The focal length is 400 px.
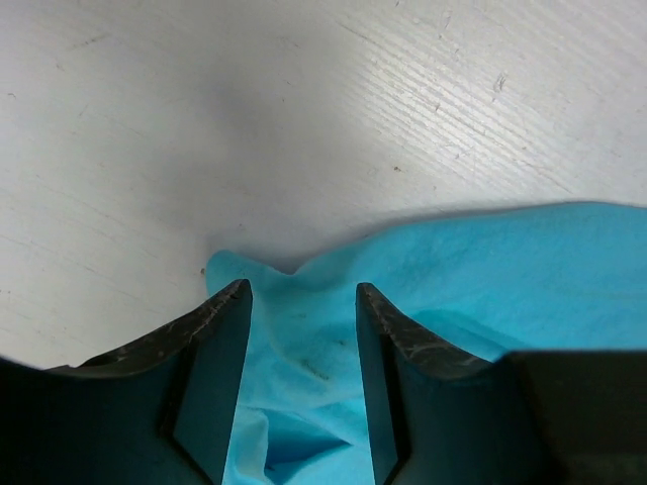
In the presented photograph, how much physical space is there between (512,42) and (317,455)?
0.721 feet

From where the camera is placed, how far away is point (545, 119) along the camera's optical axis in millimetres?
162

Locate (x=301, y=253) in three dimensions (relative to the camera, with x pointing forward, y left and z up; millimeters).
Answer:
(187, 7, -3)

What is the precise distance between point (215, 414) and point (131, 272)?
0.384ft

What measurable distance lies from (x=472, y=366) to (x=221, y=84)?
14.3 centimetres

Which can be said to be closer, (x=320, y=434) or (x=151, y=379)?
(x=151, y=379)

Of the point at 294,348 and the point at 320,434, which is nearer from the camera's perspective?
the point at 294,348

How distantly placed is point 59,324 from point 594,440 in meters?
0.238

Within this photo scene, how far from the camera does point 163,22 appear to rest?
0.506ft

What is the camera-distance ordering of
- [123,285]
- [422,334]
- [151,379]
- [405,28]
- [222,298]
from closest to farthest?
[151,379] < [422,334] < [222,298] < [405,28] < [123,285]

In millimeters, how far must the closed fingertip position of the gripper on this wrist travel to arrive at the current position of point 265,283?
40

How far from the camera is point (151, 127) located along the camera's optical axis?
0.555 ft

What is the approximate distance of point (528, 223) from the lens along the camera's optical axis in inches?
6.93

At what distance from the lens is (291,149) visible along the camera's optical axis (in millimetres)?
170

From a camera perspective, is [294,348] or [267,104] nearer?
[267,104]

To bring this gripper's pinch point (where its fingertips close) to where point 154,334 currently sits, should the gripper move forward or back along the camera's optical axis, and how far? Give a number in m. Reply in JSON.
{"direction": "back", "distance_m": 0.056}

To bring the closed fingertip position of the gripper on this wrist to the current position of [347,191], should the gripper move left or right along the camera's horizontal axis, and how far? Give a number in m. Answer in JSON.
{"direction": "right", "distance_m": 0.019}

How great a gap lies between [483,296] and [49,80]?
21.4 cm

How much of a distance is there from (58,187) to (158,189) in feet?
0.154

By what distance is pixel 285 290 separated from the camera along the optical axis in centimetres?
18.6

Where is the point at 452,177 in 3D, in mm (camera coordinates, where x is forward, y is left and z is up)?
(172, -59, 30)

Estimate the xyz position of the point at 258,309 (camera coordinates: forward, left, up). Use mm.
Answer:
(188, 27, -30)

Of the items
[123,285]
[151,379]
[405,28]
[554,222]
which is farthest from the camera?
[123,285]

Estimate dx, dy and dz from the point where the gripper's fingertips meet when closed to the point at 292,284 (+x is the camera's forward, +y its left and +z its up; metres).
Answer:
(0.036, 0.005, -0.001)

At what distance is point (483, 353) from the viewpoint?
0.197 metres

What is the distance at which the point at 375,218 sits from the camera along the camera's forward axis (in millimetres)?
180

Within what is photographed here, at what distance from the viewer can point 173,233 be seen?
0.186 m
